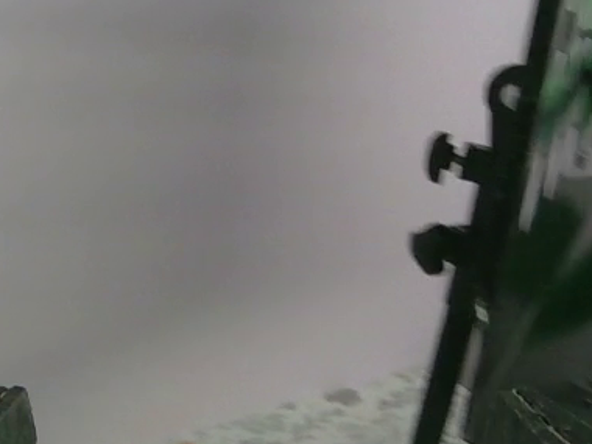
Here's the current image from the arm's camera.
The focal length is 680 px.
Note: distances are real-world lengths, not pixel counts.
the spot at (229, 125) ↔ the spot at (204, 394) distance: 34.6 centimeters
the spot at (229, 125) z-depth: 71.3 centimeters
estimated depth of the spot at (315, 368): 95.4 centimeters
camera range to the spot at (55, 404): 71.5 centimeters
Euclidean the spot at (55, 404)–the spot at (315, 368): 37.0 centimeters
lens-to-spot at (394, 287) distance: 99.3 centimeters
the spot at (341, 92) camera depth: 79.0 centimeters
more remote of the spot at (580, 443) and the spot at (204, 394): the spot at (204, 394)
